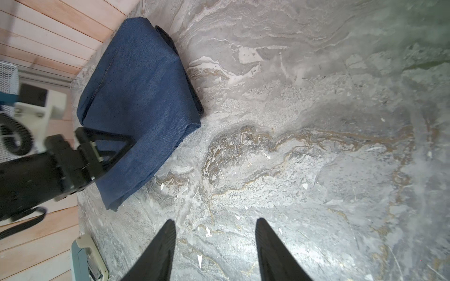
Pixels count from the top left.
Which way to the denim near (136, 100) from the tool tip, left or right?
left
If the hand keeps moving straight where it points, how far until the fingertips are level with the denim near (136, 100)? [inches]
8.5 inches
In the wrist-mounted camera's picture, how far above or below the tool's aim does the denim near (136, 100) appear? [inches]
up by 0.8 inches
